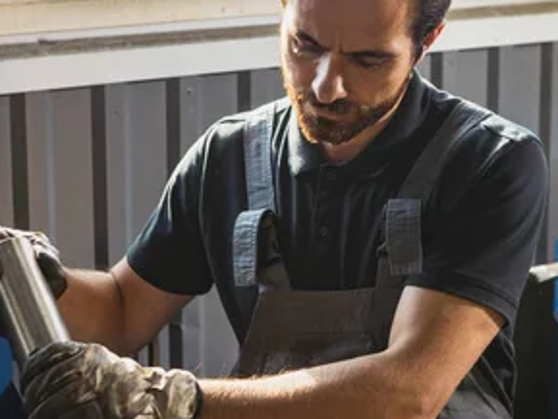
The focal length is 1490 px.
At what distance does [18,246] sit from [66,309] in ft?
0.99

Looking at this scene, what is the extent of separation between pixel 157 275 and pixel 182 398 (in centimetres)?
53

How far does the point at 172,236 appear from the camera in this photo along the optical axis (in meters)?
2.05

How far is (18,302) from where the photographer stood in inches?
63.4

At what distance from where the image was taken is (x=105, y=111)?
259 cm

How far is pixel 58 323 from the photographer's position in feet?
5.19

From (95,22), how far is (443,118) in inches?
34.9

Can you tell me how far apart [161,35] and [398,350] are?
1087 millimetres

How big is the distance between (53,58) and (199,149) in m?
0.55

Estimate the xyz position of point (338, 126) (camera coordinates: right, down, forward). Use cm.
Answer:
(7, -10, 185)

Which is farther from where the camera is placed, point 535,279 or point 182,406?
point 535,279

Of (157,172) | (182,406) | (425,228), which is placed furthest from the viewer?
(157,172)

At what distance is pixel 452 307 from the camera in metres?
1.75

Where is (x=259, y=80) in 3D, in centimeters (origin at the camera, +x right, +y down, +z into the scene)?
(-4, -24, 280)

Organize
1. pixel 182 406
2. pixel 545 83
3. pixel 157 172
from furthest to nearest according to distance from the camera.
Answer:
1. pixel 545 83
2. pixel 157 172
3. pixel 182 406

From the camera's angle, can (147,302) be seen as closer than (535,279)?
Yes

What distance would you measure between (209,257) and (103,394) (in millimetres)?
589

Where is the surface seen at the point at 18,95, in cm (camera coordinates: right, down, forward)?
(-43, -19, 248)

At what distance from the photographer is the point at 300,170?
194 cm

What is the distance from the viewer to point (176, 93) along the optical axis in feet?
8.79

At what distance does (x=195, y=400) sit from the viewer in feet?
5.14

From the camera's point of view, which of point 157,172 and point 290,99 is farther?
point 157,172

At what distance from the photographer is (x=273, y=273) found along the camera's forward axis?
6.32 feet
